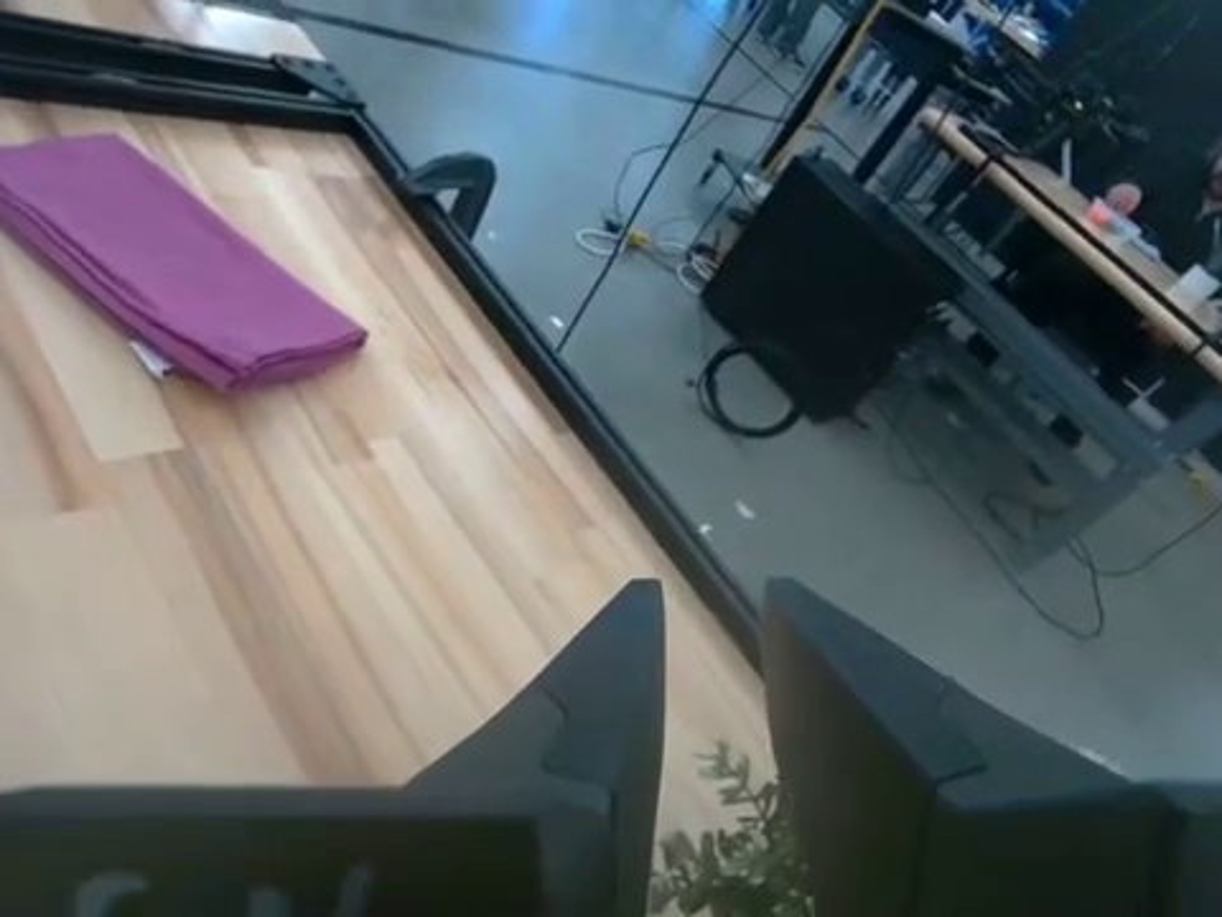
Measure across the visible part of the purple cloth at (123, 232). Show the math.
Actual size: about 22.7 cm
Endpoints: (14, 145), (303, 376)
Apparent size = sqrt((303 - 14)^2 + (376 - 145)^2) = 370 px
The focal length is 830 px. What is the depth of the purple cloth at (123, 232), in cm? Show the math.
Depth = focal length * actual size / apparent size = 830 * 22.7 / 370 = 50.9 cm
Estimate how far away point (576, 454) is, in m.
0.59
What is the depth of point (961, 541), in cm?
260.8
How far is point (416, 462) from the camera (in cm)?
50.9
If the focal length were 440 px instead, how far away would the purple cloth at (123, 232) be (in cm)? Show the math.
Depth = focal length * actual size / apparent size = 440 * 22.7 / 370 = 27.0 cm
